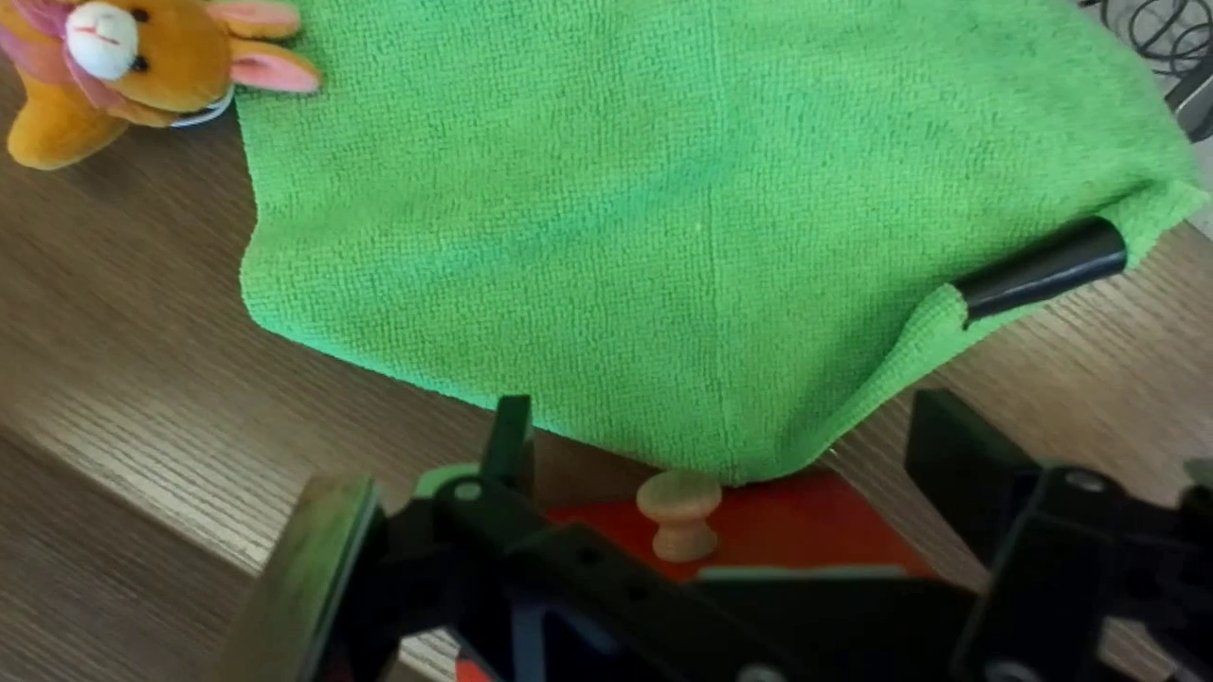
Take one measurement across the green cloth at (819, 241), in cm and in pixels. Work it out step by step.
Actual size ≈ 26.9 cm
Endpoints: (251, 241), (1153, 241)
Size in pixels = 1153 − 251 = 902 px
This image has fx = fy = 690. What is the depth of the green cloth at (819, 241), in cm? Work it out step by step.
Depth = focal length × actual size ÷ size in pixels = 690 × 26.9 ÷ 902 = 20.6 cm
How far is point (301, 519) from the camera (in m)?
0.105
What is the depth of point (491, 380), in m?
0.223
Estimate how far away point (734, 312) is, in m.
0.224
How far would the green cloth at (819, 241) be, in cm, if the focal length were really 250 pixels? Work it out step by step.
Depth = focal length × actual size ÷ size in pixels = 250 × 26.9 ÷ 902 = 7.5 cm
